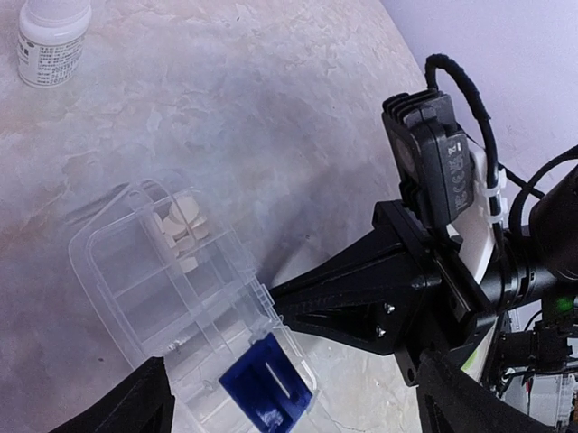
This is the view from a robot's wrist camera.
From the camera's view, which side of the pill at pixel [190, 207] should you push, left or right, to slide it away from the bottle at pixel [52, 24]?
left
Suppose the bottle at pixel [52, 24] stays put and the pill at pixel [190, 207] gets nudged away from it. Seen from the camera, does the pill at pixel [190, 207] slide left or right?
right
